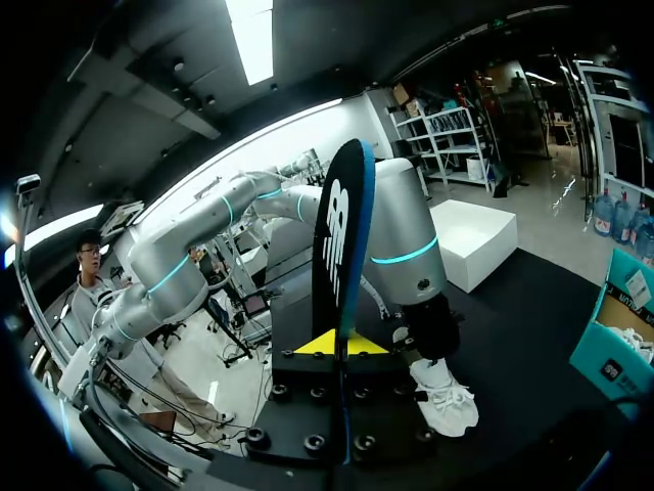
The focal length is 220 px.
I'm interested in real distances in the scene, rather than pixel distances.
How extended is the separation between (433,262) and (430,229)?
0.04 m

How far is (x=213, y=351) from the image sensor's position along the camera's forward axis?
2.16m

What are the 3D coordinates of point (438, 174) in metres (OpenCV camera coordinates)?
(2.059, -1.652, 4.060)

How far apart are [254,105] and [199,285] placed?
4.92m

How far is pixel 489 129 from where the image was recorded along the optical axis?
7.373ft

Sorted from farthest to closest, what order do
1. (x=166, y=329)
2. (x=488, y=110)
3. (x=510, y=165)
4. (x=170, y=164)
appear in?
(x=170, y=164), (x=166, y=329), (x=510, y=165), (x=488, y=110)

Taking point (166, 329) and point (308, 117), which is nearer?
point (166, 329)

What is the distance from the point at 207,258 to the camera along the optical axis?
1989 mm

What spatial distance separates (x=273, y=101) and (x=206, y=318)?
4575mm

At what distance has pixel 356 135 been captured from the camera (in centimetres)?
440.3

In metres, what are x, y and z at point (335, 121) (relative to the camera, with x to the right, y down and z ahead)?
(-0.156, -2.953, 4.228)

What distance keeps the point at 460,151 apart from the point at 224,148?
4.73m

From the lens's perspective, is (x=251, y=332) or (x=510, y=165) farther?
(x=510, y=165)

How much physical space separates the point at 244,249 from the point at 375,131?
3969 millimetres

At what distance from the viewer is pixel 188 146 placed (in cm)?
350.4

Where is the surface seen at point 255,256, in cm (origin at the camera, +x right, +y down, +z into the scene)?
(-107.9, 5.6, 253.1)

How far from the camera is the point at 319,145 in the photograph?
14.113 feet

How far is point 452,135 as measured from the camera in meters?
3.45

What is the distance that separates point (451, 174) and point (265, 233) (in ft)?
12.86

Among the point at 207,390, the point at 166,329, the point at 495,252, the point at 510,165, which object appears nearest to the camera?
the point at 495,252

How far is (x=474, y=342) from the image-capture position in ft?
1.43

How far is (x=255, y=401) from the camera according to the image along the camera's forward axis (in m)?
1.34
